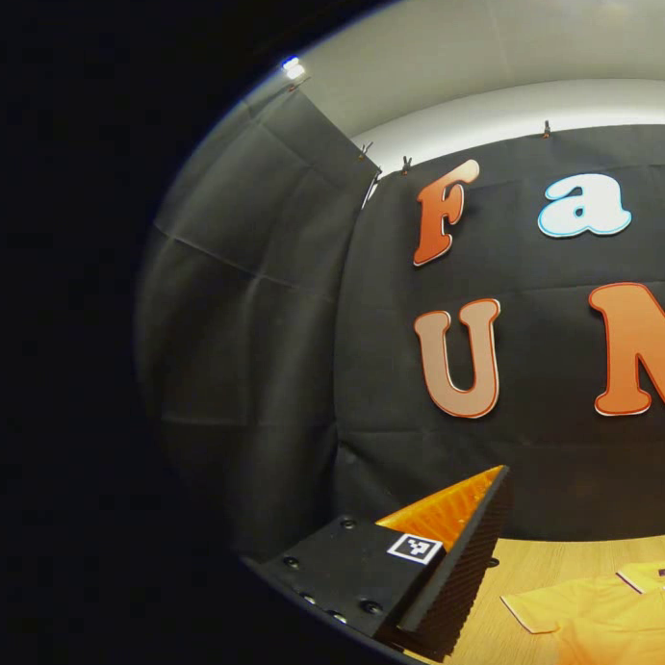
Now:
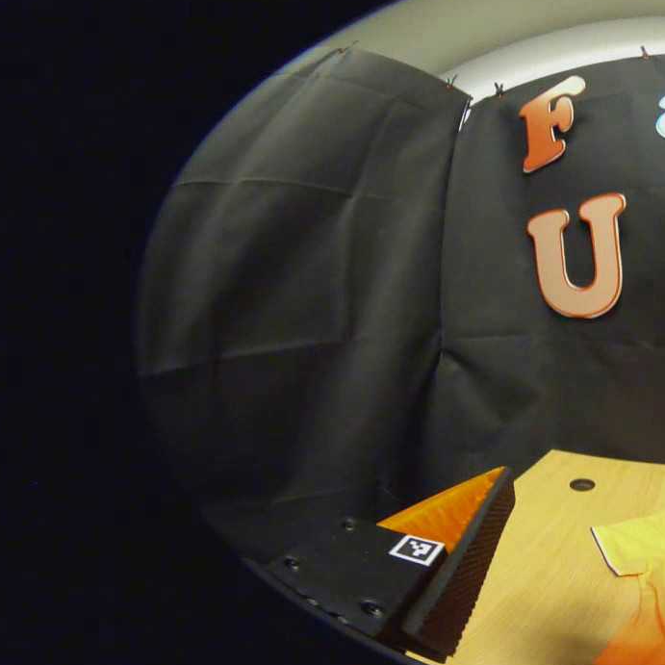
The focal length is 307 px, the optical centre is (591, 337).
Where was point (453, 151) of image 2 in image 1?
[352, 234]
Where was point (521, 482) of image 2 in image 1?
hidden
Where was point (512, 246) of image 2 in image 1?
[401, 343]
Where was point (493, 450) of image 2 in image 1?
hidden
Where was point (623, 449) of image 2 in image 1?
[520, 536]
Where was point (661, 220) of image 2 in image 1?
[534, 324]
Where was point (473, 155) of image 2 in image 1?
[371, 241]
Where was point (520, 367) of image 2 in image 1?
[412, 461]
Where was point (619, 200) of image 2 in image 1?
[494, 305]
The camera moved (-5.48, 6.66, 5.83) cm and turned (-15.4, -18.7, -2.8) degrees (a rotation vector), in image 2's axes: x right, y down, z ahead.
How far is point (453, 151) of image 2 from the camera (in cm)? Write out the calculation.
In image 1: (352, 234)
Lens distortion: too large to triangulate
Depth by eye ≈ 85.9 cm
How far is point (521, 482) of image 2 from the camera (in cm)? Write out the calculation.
In image 1: hidden, so can't triangulate
Depth by eye ≈ 61.9 cm
